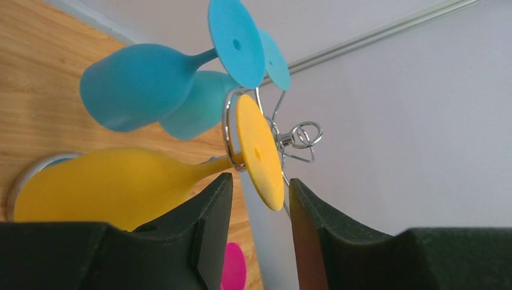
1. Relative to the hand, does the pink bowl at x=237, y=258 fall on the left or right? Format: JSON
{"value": "left"}
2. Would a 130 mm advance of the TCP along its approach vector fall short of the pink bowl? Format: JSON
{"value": false}
